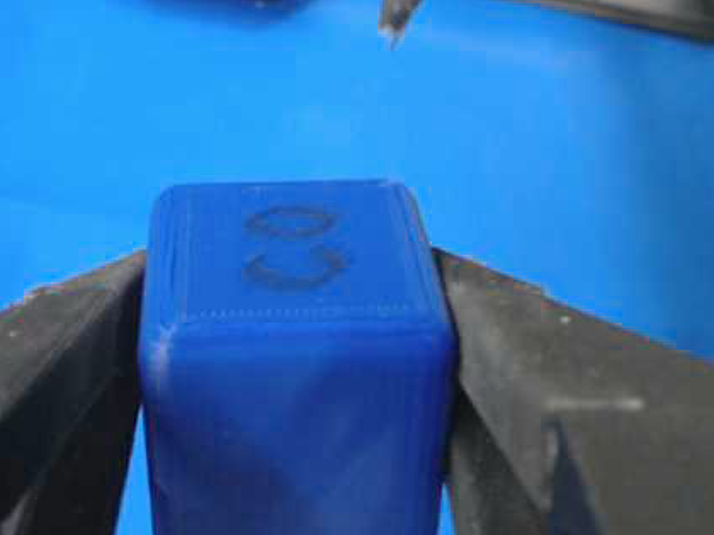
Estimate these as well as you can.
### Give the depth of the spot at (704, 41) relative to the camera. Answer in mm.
Roughly 741 millimeters

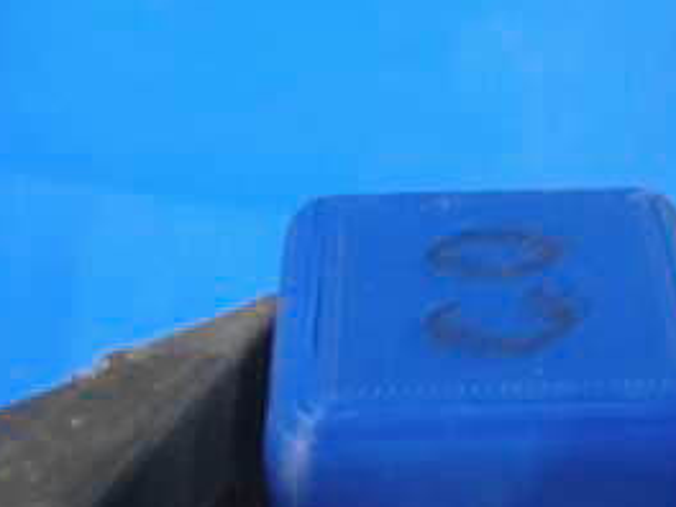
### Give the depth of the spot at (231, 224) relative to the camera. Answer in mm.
Roughly 552 millimeters

